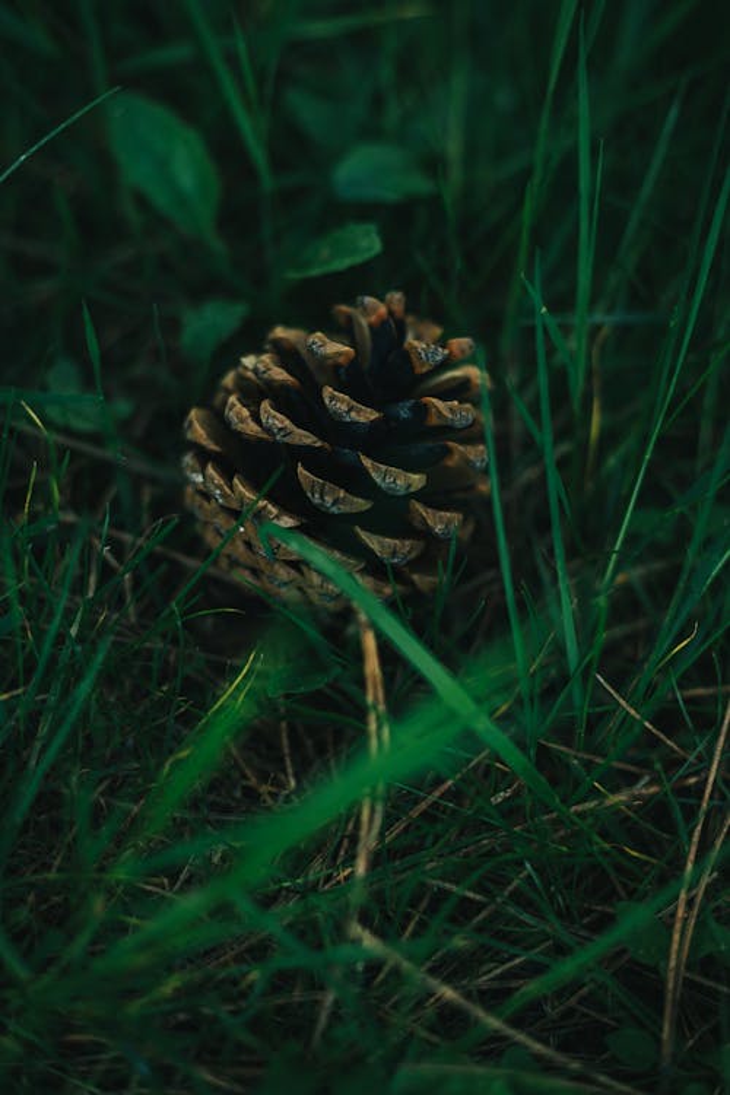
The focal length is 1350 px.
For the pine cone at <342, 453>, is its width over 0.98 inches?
Yes

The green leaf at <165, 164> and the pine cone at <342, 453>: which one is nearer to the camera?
pine cone

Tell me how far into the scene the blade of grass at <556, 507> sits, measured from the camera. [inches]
8.2

